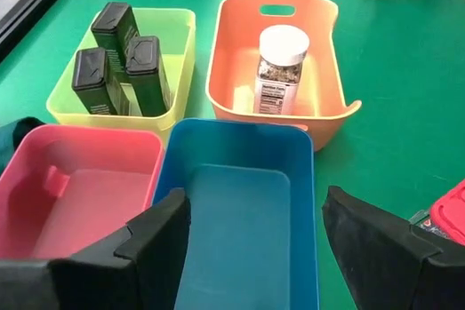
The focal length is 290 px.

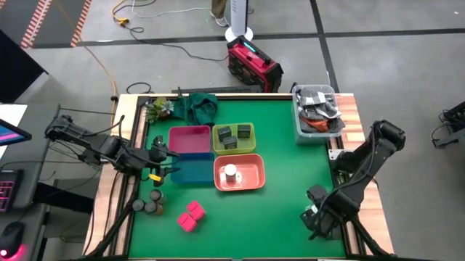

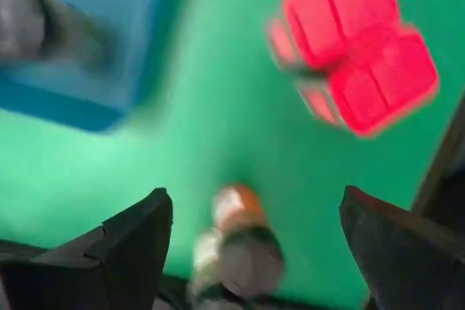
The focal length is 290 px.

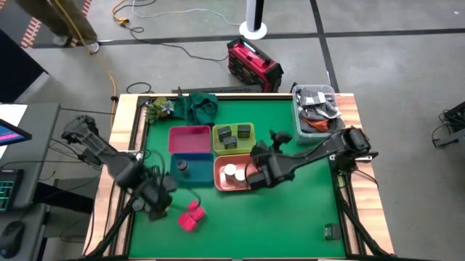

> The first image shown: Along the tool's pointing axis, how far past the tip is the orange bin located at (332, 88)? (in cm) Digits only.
23.2
